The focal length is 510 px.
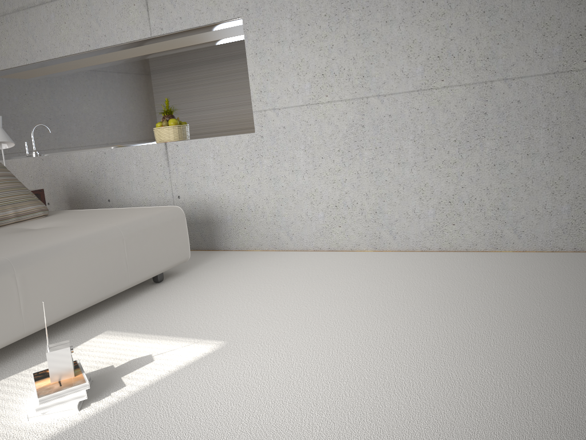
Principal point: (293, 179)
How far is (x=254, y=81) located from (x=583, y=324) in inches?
114

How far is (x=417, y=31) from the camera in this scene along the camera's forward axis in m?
3.60

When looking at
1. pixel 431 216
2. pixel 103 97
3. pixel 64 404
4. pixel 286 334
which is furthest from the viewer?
pixel 103 97

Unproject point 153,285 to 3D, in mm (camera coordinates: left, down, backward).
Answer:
(1016, 765, -3673)

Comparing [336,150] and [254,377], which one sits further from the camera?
[336,150]

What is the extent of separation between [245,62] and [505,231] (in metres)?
6.19

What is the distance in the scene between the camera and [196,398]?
200 cm

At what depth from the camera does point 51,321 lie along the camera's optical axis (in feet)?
9.07

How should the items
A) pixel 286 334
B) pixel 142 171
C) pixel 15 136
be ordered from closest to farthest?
pixel 286 334 → pixel 142 171 → pixel 15 136

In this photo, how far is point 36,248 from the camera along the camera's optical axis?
9.09ft

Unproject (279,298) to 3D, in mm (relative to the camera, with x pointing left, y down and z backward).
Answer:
(82, 723, -3085)

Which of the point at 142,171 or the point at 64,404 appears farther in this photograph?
the point at 142,171

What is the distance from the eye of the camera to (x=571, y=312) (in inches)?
95.3

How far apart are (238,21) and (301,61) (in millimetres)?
732

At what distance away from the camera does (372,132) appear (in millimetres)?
3831

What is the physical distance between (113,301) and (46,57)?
2.98 m

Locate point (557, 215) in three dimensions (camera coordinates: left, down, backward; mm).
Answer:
(-1770, 242, -3390)

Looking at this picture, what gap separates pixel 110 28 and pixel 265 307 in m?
3.20

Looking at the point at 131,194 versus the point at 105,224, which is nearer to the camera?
the point at 105,224

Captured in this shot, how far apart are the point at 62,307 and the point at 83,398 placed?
935 mm

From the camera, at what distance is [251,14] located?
4111mm

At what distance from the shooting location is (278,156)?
419 centimetres

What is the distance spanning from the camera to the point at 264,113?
419 cm
